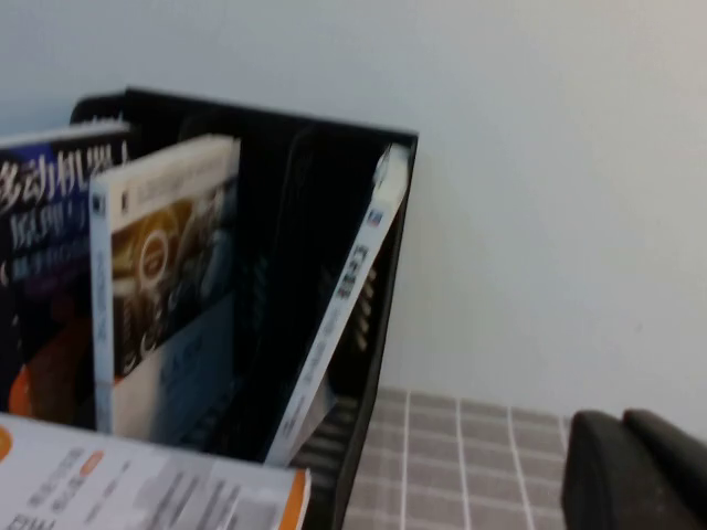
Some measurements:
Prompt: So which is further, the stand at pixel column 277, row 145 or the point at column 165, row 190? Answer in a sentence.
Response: When the stand at pixel column 277, row 145 and the point at column 165, row 190 are compared by camera distance, the farther is the stand at pixel column 277, row 145.

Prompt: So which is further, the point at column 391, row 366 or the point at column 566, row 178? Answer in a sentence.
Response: When the point at column 391, row 366 and the point at column 566, row 178 are compared by camera distance, the farther is the point at column 391, row 366.

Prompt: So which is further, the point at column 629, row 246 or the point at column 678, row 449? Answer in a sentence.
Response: When the point at column 629, row 246 and the point at column 678, row 449 are compared by camera distance, the farther is the point at column 629, row 246.

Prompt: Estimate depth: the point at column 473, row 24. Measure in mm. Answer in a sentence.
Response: Seen from the camera, the point at column 473, row 24 lies at a depth of 507 mm.

